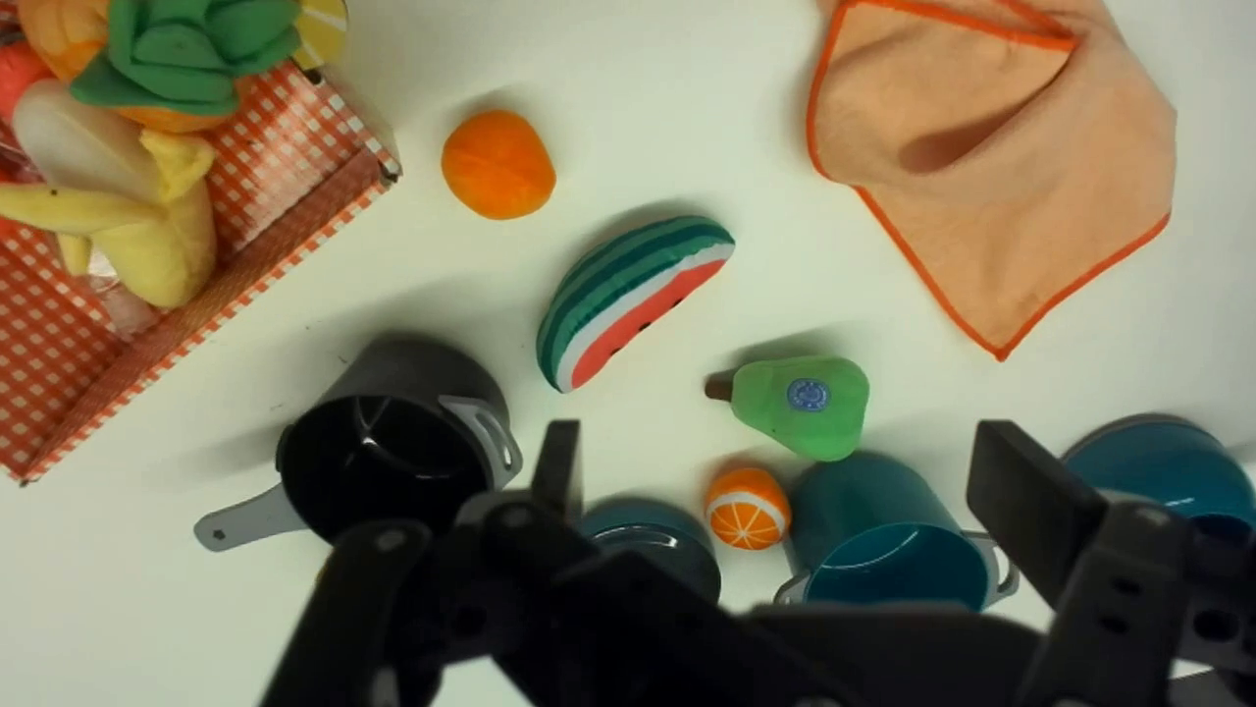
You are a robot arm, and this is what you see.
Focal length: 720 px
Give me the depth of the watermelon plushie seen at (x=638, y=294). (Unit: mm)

Close to 383 mm.

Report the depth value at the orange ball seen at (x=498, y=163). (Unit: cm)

I'd estimate 35 cm.

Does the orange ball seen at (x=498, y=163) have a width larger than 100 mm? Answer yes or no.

no

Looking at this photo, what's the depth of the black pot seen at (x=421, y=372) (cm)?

Its depth is about 39 cm.

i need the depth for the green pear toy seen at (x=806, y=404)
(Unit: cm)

42 cm, roughly.

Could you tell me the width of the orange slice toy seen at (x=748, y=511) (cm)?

Probably around 5 cm.

